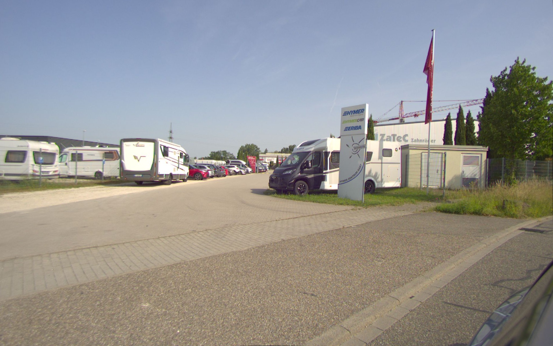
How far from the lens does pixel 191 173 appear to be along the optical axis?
2701cm

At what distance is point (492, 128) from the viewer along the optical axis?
11.4 m

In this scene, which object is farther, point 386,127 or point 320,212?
point 386,127

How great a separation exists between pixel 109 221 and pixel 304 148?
9.20 m

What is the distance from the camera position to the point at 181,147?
21.8 m

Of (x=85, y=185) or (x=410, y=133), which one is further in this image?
(x=410, y=133)

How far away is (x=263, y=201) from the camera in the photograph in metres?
10.8

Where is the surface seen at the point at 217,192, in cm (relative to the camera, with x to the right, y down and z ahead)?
(-265, 104, 1354)

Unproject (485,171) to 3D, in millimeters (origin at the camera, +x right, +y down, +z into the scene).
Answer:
(13377, 94, 18002)

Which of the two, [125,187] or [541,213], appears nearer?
[541,213]

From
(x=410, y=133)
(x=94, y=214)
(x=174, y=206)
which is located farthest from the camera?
(x=410, y=133)

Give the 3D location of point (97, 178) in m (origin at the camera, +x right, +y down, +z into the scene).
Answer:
(-14.35, 0.66, 23.43)

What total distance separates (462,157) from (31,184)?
24897mm

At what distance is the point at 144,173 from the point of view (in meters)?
17.2

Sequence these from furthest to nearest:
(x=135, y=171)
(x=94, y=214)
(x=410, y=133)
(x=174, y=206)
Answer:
(x=410, y=133) → (x=135, y=171) → (x=174, y=206) → (x=94, y=214)

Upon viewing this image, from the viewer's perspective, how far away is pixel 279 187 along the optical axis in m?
13.2

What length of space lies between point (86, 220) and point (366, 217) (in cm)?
707

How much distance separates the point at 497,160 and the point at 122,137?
2344 cm

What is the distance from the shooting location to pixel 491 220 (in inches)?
327

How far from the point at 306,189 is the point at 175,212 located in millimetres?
6659

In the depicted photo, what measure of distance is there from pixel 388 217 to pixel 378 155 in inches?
298

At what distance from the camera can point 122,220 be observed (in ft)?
22.1

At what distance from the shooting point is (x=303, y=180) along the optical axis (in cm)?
1299
